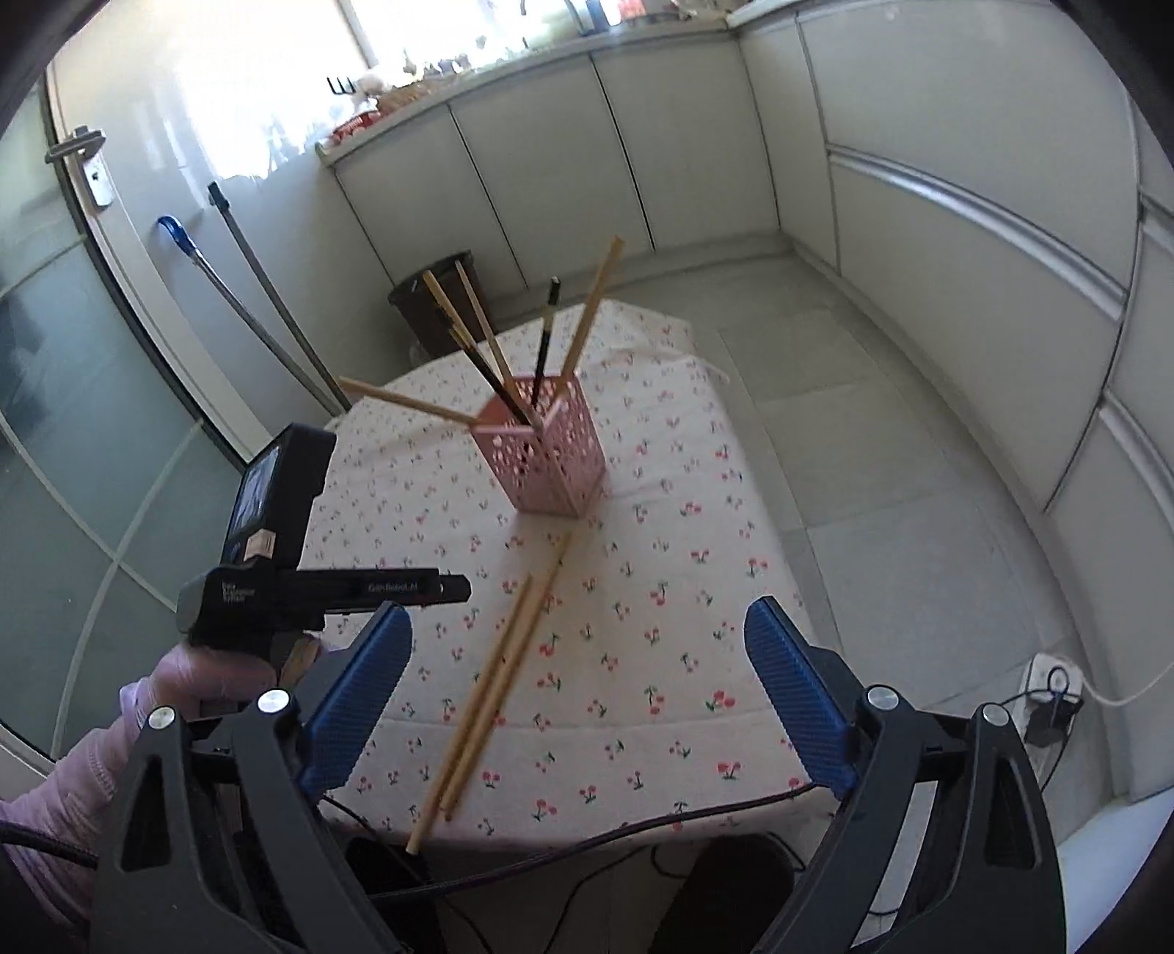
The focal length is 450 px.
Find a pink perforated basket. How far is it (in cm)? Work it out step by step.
Position in the image: (552, 472)
Opposite edges: (493, 471), (597, 435)
Size in pixels = sqrt((597 - 493)^2 + (471 - 435)^2) = 110 px
Actual size: about 9.3 cm
Distance from the camera = focal length * actual size / size in pixels = 450 * 9.3 / 110 = 38.0 cm
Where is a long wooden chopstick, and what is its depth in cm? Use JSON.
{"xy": [617, 243], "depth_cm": 27.9}
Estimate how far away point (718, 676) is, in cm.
25.4
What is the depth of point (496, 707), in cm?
28.3
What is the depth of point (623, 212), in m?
1.108
